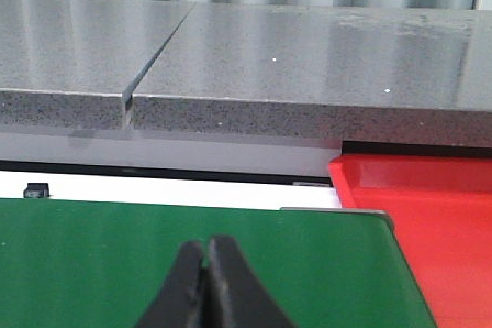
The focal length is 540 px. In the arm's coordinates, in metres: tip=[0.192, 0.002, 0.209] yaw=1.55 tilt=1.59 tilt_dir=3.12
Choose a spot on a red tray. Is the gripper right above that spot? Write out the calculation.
Red tray: at (469, 233)
Spot straight below the gripper: below the image
Offset right in the image ≈ 0.239 m
Offset up in the image ≈ 0.332 m
Image right, in the arm's axes = (cos(yaw), sin(yaw)) = (cos(1.55), sin(1.55)) = (0.021, 1.000)
Image up, in the arm's axes = (-sin(yaw), cos(yaw)) = (-1.000, 0.021)
Move = offset right * image right + offset up * image up = 0.239 * (0.021, 1.000) + 0.332 * (-1.000, 0.021) = (-0.327, 0.246) m
New position = tip + move = (0.192, 0.002) + (-0.327, 0.246) = (-0.135, 0.248) m
Length of the move = sqrt((-0.327)^2 + 0.246^2) = 0.409 m
Lined up (within 0.02 m)? 0.409 >= 0.02, so no
